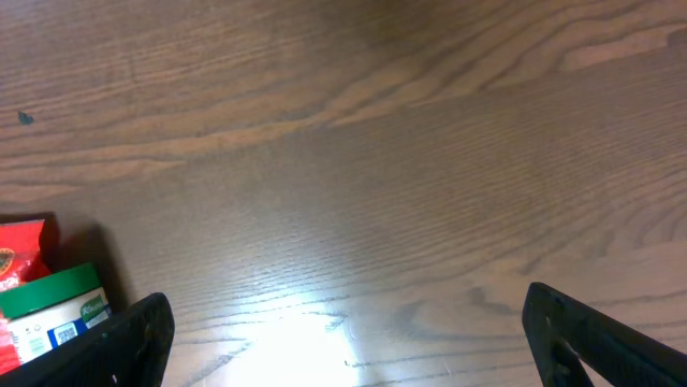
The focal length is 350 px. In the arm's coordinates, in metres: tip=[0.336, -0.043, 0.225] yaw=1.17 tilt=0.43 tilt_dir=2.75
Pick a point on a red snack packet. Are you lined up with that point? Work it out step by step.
Red snack packet: pixel (23, 267)
Going straight down, the gripper lands at: (341, 230)
Offset right in the picture ≈ -0.283 m
Offset up in the picture ≈ -0.033 m
Picture right, in the arm's axes = (cos(yaw), sin(yaw)) = (cos(1.17), sin(1.17)) = (0.390, 0.921)
Picture up, in the arm's axes = (-sin(yaw), cos(yaw)) = (-0.921, 0.390)
Move = offset right × picture right + offset up × picture up = -0.283 × (0.390, 0.921) + (-0.033) × (-0.921, 0.390) = (-0.080, -0.274) m
Target = tip + move = (0.336, -0.043) + (-0.080, -0.274) = (0.256, -0.317) m
Length of the move = √((-0.080)² + (-0.274)²) = 0.285 m
Lined up (within 0.02 m)? 0.285 ≥ 0.02, so no
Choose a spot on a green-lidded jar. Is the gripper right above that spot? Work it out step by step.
Green-lidded jar: pixel (56, 306)
Going straight down, the gripper lands at: (341, 230)
Offset right in the picture ≈ -0.228 m
Offset up in the picture ≈ -0.057 m
Picture right, in the arm's axes = (cos(yaw), sin(yaw)) = (cos(1.17), sin(1.17)) = (0.390, 0.921)
Picture up, in the arm's axes = (-sin(yaw), cos(yaw)) = (-0.921, 0.390)
Move = offset right × picture right + offset up × picture up = -0.228 × (0.390, 0.921) + (-0.057) × (-0.921, 0.390) = (-0.036, -0.232) m
Target = tip + move = (0.336, -0.043) + (-0.036, -0.232) = (0.300, -0.275) m
Length of the move = √((-0.036)² + (-0.232)²) = 0.235 m
Lined up (within 0.02 m)? 0.235 ≥ 0.02, so no
